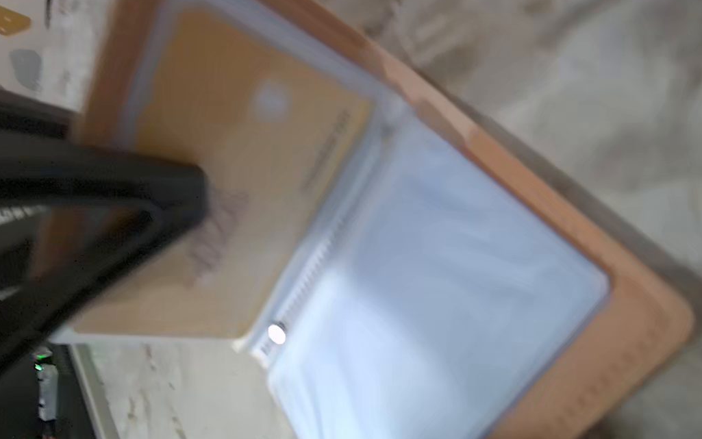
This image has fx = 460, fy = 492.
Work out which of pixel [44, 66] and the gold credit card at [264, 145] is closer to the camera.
The gold credit card at [264, 145], it seems.

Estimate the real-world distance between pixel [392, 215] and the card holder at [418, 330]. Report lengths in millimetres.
Roughly 29 millimetres.

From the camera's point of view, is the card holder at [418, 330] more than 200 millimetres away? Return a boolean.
False

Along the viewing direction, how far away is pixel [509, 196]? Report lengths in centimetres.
Maybe 10.4 centimetres.

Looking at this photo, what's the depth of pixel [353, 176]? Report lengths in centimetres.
Looks like 13.3 centimetres.

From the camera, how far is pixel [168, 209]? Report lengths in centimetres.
It's about 10.3 centimetres away.

